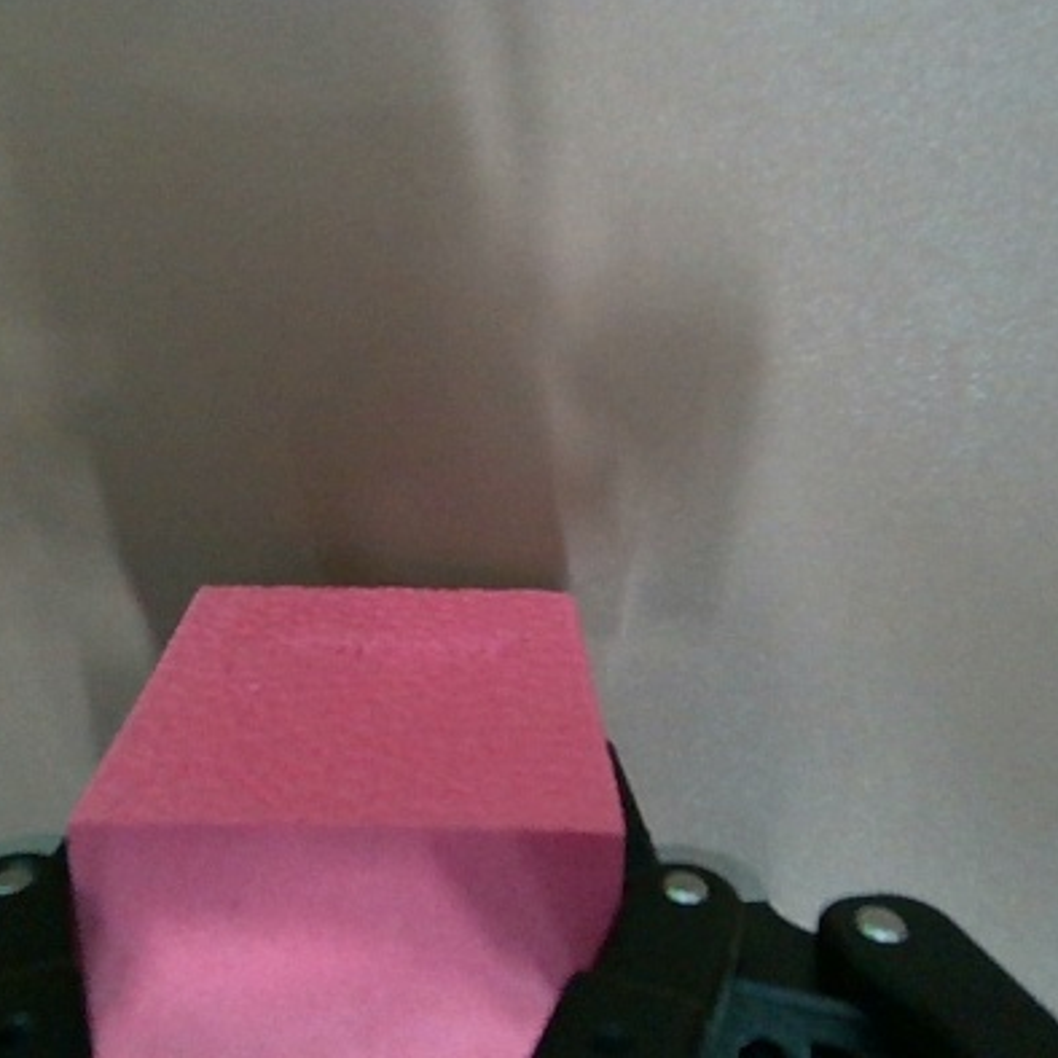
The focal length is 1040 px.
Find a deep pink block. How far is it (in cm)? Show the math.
Pixel: (347, 836)
Edge pixels: (71, 823), (621, 823)
Span in the image = 621 − 71 = 550 px
Actual span ≈ 5.6 cm
Depth = focal length × actual span / span in the image = 1040 × 5.6 / 550 = 10.6 cm
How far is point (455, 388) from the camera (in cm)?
15.7
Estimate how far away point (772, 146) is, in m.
0.136
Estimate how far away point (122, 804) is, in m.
0.107
